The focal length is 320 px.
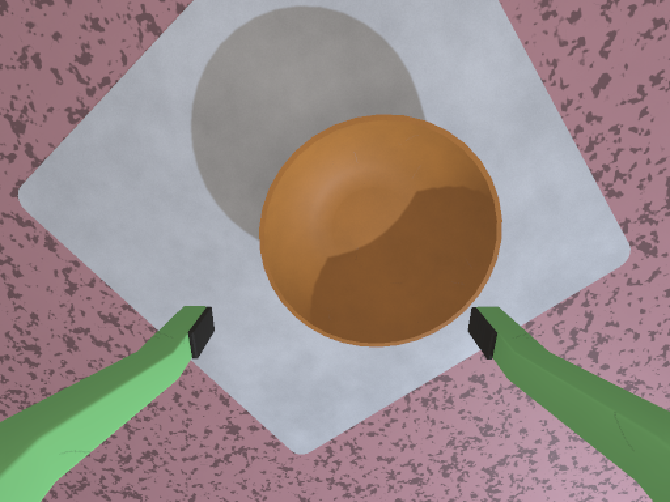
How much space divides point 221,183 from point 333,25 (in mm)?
120

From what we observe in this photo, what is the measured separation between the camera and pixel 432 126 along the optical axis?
172 millimetres

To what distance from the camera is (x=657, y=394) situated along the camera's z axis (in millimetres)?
276

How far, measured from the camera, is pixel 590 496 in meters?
0.32

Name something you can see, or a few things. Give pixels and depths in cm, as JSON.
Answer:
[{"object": "bowl", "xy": [380, 230], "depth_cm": 22.8}]

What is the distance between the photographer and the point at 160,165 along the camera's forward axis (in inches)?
8.64

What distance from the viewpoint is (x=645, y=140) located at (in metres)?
0.21

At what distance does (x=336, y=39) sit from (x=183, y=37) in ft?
0.30

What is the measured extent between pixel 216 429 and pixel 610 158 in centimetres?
37.5

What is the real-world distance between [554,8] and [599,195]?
12.2cm

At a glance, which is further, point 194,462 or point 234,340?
point 194,462

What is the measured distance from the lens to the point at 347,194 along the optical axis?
22.0 cm

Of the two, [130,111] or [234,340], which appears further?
[234,340]

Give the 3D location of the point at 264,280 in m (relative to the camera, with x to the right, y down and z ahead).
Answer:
(-0.053, 0.022, 0.246)

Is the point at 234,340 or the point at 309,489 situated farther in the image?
the point at 309,489

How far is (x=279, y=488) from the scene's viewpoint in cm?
31.7

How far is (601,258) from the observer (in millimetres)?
237

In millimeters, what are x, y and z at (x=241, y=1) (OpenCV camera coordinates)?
(-55, -146, 189)
